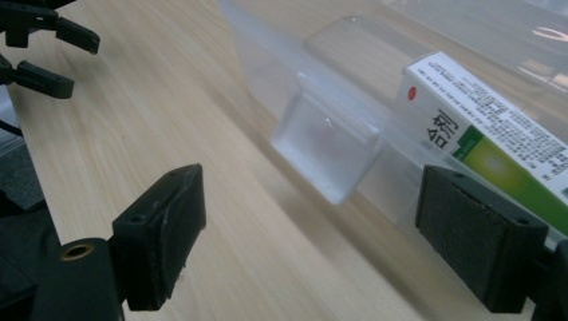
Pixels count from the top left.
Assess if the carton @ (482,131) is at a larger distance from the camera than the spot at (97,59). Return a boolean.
false

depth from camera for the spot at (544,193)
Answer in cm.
12.8 cm

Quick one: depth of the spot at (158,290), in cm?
6.8 cm

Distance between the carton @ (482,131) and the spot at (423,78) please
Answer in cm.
4.4 cm

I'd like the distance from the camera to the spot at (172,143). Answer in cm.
28.3 cm

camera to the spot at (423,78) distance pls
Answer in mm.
166 mm

